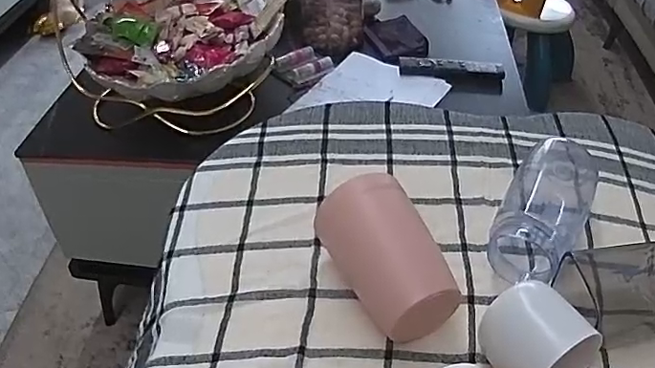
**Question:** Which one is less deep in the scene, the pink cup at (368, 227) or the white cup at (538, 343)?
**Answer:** the white cup

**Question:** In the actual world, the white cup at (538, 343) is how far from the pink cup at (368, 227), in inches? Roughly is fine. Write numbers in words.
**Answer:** six inches

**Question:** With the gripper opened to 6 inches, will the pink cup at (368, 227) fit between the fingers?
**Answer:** yes

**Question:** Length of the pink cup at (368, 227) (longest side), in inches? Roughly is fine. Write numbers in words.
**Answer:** five inches

